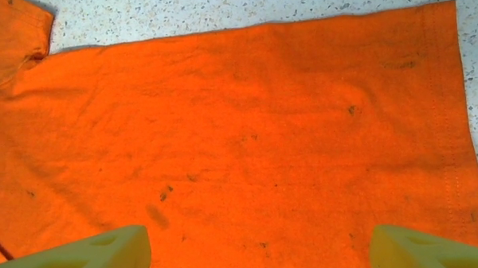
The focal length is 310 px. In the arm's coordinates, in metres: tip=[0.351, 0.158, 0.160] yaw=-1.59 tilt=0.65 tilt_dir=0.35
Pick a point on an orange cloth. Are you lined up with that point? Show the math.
Orange cloth: at (253, 130)
Spot straight below the gripper: (310, 197)
Gap right in the picture ~ -0.043 m
Gap up in the picture ~ 0.052 m
Picture right, in the arm's axes = (cos(yaw), sin(yaw)) = (cos(-1.59), sin(-1.59)) = (-0.019, -1.000)
Picture up, in the arm's axes = (-sin(yaw), cos(yaw)) = (1.000, -0.019)
Move = gap right * picture right + gap up * picture up = -0.043 * (-0.019, -1.000) + 0.052 * (1.000, -0.019) = (0.053, 0.042) m
New position = tip + move = (0.351, 0.158) + (0.053, 0.042) = (0.404, 0.200) m
Distance to move = sqrt(0.053**2 + 0.042**2) = 0.068 m
Lined up (within 0.02 m)? 0.068 >= 0.02, so no
